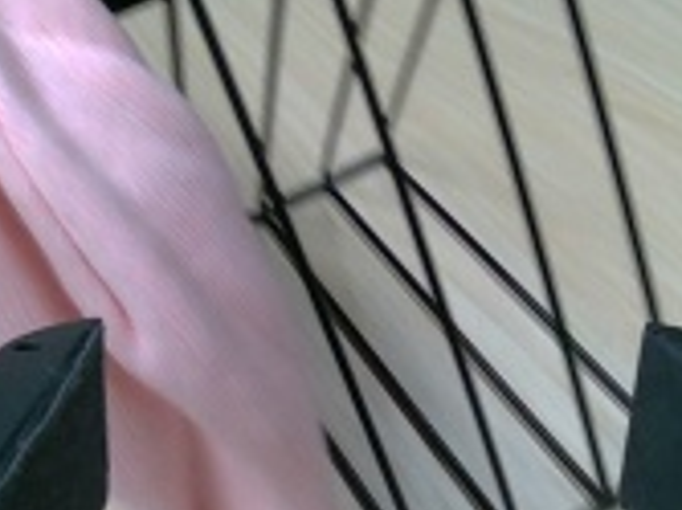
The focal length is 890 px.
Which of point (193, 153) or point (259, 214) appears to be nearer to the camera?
point (193, 153)

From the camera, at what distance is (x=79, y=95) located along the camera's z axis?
0.173m

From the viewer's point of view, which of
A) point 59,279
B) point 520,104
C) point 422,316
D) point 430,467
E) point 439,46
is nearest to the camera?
point 59,279

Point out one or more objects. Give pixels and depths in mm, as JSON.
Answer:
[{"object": "cloth", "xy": [67, 271], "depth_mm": 170}]

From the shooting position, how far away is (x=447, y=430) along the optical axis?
31.1 cm

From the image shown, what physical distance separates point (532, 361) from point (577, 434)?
33 mm

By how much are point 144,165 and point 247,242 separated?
0.093 feet

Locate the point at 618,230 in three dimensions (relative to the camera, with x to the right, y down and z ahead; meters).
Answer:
(0.111, -0.009, 0.368)

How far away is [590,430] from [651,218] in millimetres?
126

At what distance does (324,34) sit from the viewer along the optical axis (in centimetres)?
48.4

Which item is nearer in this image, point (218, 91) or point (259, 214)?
point (259, 214)

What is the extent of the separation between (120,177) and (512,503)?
17.0cm

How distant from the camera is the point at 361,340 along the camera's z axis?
0.338 meters

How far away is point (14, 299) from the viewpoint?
17.2 centimetres

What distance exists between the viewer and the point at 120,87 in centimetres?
17.6

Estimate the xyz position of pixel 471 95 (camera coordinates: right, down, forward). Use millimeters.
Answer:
(61, -75, 435)

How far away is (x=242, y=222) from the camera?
0.629ft

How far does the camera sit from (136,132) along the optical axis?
0.175m
